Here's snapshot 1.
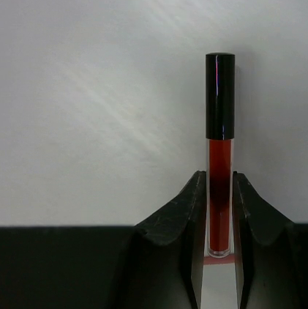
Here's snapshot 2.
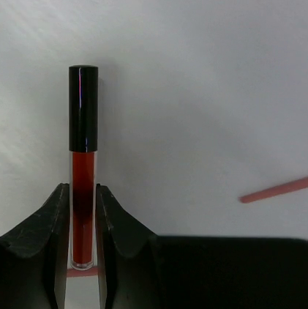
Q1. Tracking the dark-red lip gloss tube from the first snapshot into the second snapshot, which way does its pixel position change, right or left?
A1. Left

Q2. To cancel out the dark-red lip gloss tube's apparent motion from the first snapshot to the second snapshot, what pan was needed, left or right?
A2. Left

